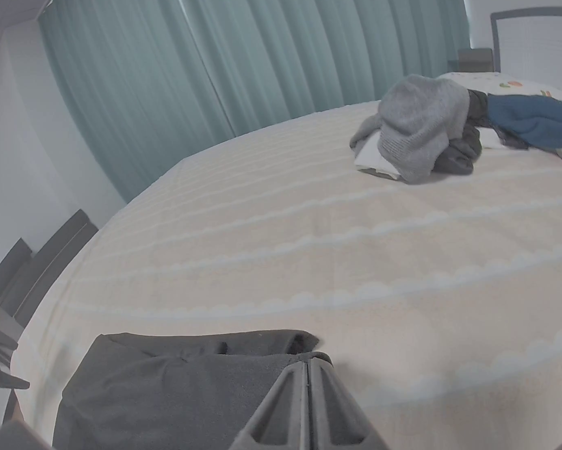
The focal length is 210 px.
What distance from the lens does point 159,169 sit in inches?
71.86

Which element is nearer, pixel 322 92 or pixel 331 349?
pixel 331 349

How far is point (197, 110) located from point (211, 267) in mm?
1591

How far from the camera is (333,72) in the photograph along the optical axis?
3.773 feet

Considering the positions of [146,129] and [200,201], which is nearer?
[200,201]

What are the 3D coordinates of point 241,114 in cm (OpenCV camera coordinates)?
(-28.4, -77.6, 142.2)

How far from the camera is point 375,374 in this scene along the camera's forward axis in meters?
0.103

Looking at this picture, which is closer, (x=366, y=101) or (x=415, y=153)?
(x=415, y=153)

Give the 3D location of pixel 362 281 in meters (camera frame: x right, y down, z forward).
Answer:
(0.068, 0.046, 0.164)

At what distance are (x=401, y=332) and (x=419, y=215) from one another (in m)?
0.137

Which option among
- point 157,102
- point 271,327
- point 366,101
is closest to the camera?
point 271,327

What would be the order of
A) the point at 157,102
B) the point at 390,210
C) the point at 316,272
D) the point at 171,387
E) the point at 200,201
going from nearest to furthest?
the point at 171,387 → the point at 316,272 → the point at 390,210 → the point at 200,201 → the point at 157,102

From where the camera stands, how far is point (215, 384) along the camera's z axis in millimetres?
108

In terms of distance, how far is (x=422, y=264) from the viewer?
15.3 centimetres

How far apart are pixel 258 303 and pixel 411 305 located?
0.428 feet

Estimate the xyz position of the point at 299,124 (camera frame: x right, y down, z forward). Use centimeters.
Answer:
(7.5, -44.4, 89.5)

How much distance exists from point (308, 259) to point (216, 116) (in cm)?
158.0

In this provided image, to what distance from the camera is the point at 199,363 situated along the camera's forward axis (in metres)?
0.124

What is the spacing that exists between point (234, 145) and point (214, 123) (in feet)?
2.145

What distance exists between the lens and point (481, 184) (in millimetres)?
203

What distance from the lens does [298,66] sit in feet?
3.831

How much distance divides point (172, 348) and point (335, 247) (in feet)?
0.609

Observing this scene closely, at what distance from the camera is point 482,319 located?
0.097m
